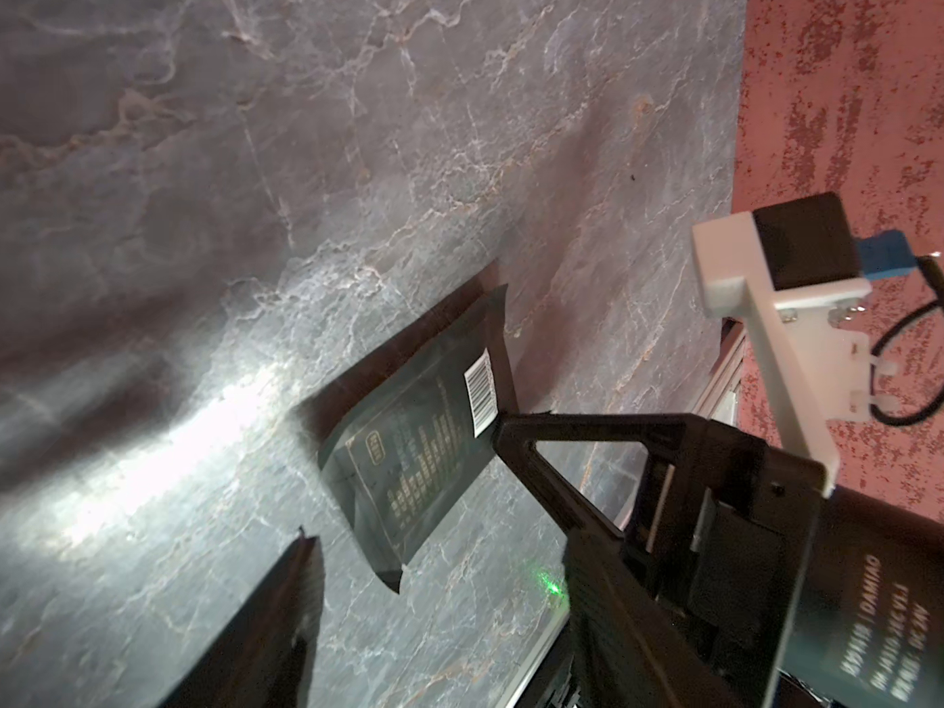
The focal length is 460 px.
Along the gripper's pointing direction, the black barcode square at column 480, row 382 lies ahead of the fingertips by 8.7 centimetres.
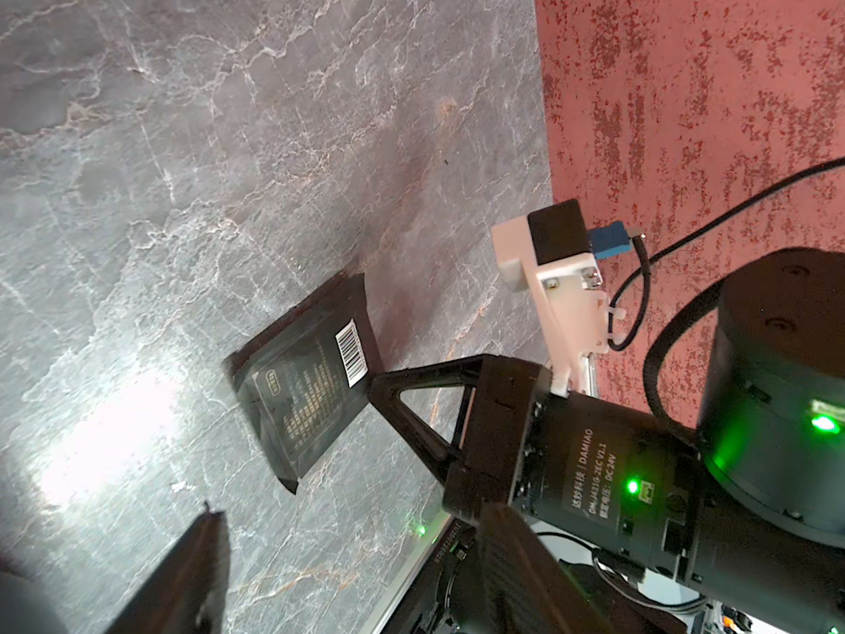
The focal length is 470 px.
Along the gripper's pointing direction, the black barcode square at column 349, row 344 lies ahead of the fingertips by 15.3 centimetres.
